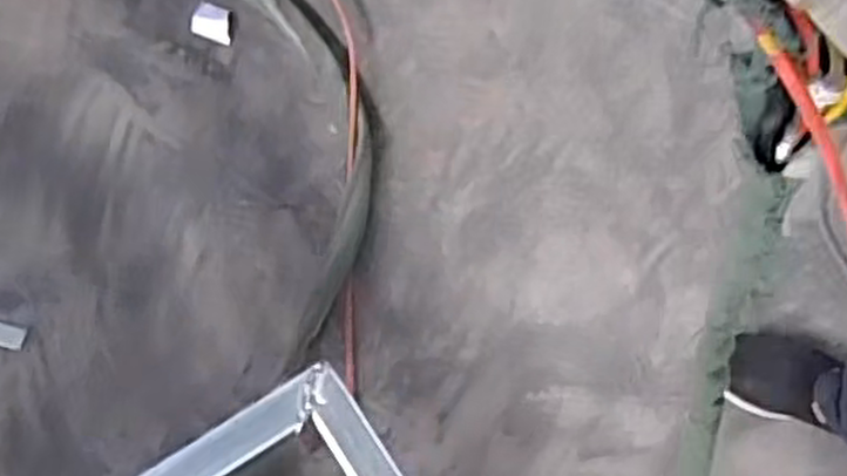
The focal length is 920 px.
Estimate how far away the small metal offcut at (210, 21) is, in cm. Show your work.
Opposite edges: (191, 17), (232, 32)
True size ~ 6.9 cm
Apparent size = sqrt((232 - 191)**2 + (32 - 17)**2) = 44 px
Distance from the camera = focal length * true size / apparent size = 920 * 6.9 / 44 = 144.3 cm
